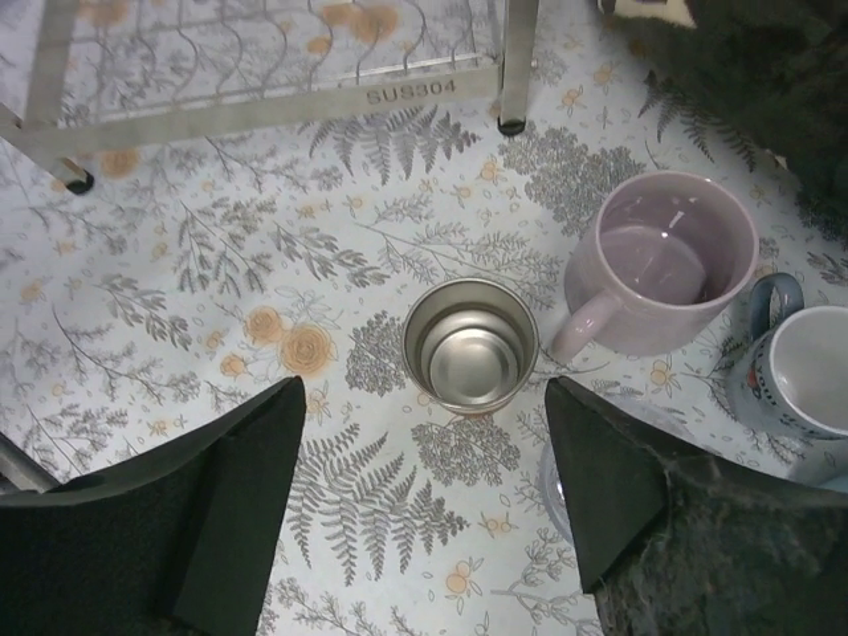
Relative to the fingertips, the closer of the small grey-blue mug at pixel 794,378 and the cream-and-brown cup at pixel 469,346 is the cream-and-brown cup.
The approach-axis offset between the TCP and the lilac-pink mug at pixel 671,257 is 193 mm.
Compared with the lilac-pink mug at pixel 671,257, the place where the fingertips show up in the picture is lower.
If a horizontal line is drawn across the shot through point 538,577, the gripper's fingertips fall above it.
